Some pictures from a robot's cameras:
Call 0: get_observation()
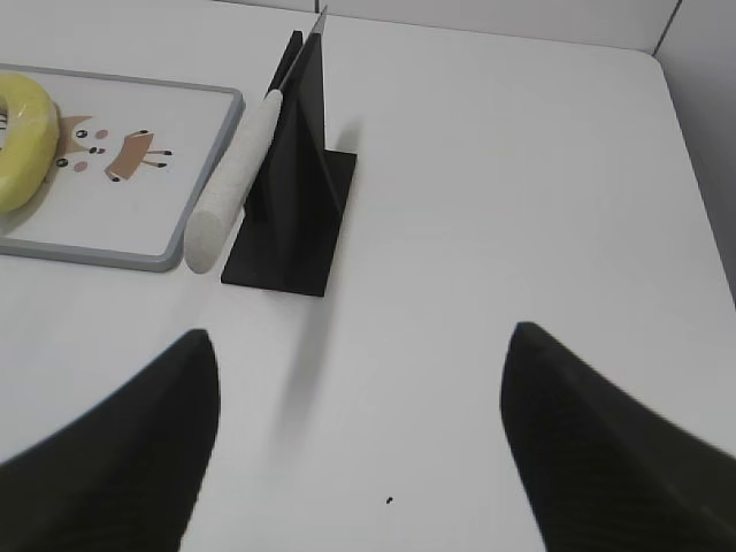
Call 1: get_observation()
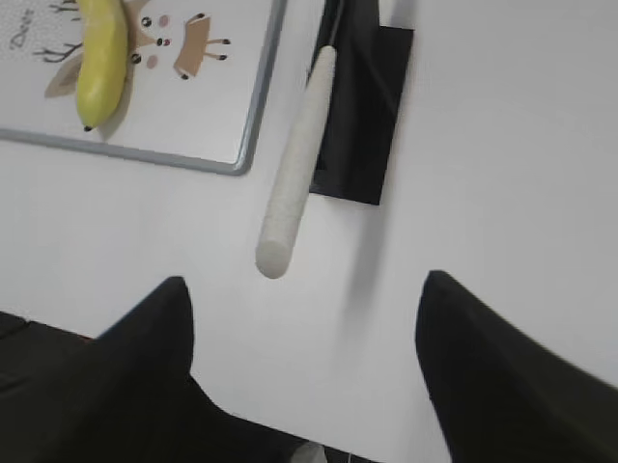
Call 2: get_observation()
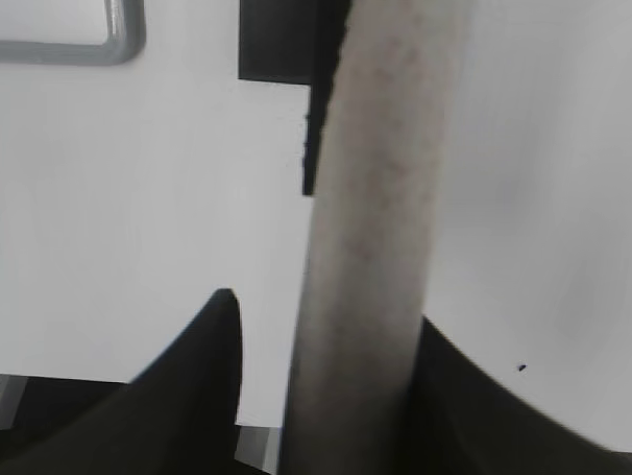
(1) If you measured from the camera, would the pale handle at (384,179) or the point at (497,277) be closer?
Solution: the pale handle at (384,179)
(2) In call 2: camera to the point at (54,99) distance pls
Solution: about 20.3 cm
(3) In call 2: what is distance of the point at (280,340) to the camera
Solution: about 25.8 cm
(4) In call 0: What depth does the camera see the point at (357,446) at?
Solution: about 34.8 cm
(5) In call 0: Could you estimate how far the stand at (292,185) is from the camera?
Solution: about 39.2 cm
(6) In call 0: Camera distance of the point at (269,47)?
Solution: about 61.1 cm
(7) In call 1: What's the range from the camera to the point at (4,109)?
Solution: about 45.7 cm
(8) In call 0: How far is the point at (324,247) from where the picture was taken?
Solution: about 44.0 cm
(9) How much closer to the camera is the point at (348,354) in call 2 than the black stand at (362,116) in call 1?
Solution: 30.9 cm
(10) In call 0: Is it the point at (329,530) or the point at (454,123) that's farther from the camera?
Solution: the point at (454,123)
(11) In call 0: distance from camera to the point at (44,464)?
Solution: about 7.3 cm
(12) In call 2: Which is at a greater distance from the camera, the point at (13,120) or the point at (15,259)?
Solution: the point at (15,259)
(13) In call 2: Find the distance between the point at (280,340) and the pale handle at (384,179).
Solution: about 20.6 cm
